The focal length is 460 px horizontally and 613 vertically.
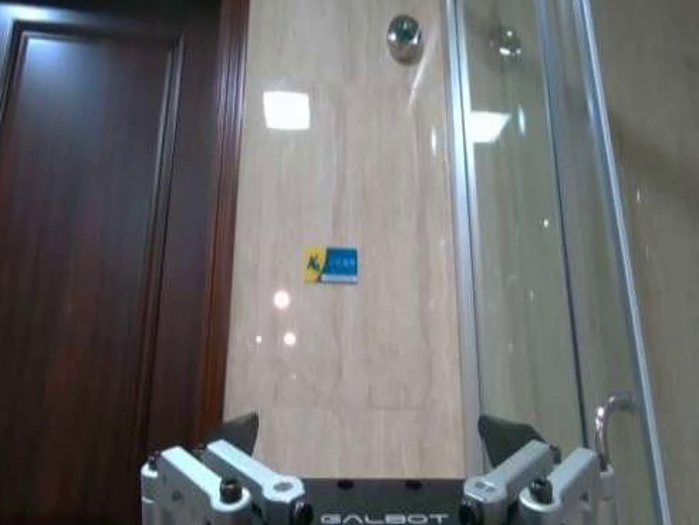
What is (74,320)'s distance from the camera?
1.010 meters

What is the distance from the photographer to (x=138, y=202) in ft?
3.567

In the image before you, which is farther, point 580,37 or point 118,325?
point 118,325

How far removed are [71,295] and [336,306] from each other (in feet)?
1.947

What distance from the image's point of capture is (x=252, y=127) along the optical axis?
1057 mm

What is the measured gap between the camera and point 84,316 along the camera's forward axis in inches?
39.89

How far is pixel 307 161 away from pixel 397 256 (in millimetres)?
258

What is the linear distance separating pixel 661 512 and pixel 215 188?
2.856ft

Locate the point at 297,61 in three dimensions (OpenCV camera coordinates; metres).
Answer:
(-0.124, -0.358, 1.108)

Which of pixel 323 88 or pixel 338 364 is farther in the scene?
pixel 323 88

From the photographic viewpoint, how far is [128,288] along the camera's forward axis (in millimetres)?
1037

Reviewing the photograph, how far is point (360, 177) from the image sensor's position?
105.4 centimetres

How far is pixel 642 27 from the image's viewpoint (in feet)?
3.250

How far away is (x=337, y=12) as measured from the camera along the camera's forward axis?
3.783 feet

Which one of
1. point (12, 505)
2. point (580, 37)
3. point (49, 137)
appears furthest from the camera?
point (49, 137)

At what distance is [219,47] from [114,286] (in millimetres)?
481

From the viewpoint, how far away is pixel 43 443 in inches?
37.20

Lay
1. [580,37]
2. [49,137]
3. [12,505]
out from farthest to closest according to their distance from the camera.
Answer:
[49,137] → [12,505] → [580,37]

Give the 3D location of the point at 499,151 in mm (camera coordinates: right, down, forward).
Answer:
(326, -181, 1014)

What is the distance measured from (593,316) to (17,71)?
1319 mm

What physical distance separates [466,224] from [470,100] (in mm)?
231

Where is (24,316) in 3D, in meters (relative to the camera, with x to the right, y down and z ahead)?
(-0.712, 0.089, 1.000)

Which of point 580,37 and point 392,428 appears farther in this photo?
point 392,428
